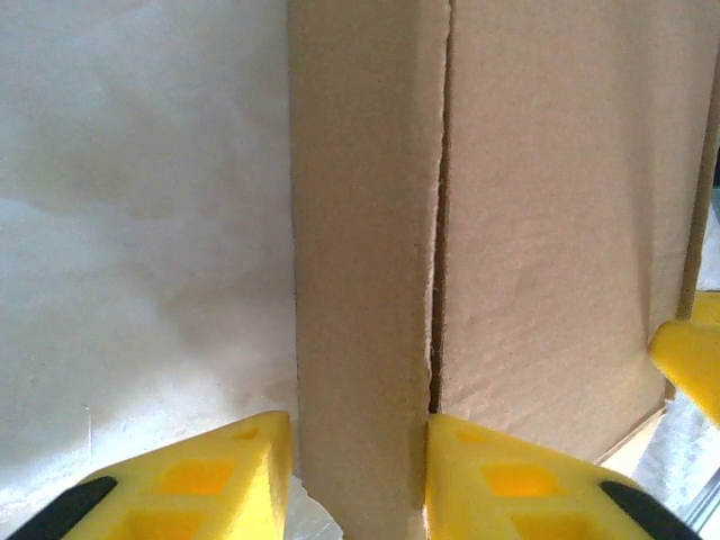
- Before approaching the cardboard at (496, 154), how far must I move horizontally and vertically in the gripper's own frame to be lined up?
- Move the gripper 3.5 cm to the right and 5.0 cm up.
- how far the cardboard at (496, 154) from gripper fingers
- Looks like 7.4 cm.
